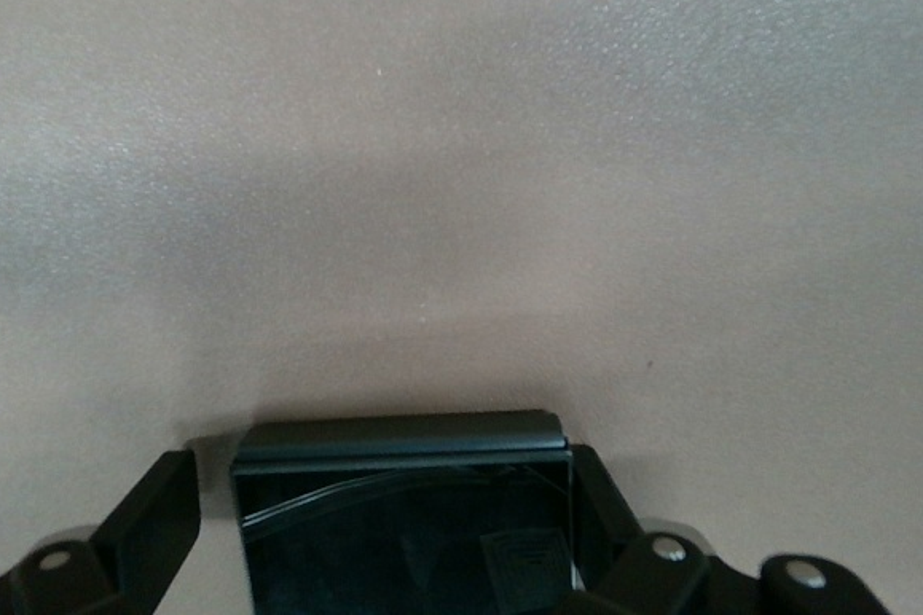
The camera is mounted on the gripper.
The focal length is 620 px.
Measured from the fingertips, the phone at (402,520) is 3.9 cm away.
